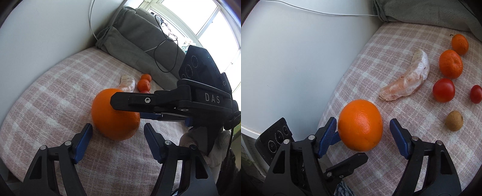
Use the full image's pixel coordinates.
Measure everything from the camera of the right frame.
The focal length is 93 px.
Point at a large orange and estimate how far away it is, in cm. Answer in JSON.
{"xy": [360, 125], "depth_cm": 10.1}
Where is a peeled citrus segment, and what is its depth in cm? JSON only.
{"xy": [408, 80], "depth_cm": 10.9}
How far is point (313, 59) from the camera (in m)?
0.192
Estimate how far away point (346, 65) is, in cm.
25.3
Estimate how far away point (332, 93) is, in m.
0.272
